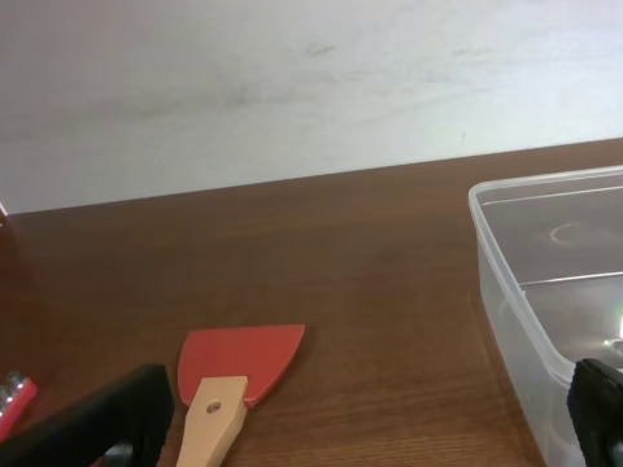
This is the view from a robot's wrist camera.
In the camera view, which side of the screwed cream handle at (218, 409), left or right, faces away from the gripper? -> left
To move the screwed cream handle at (218, 409) toward the middle of the image, do I slide it left or right? -> right
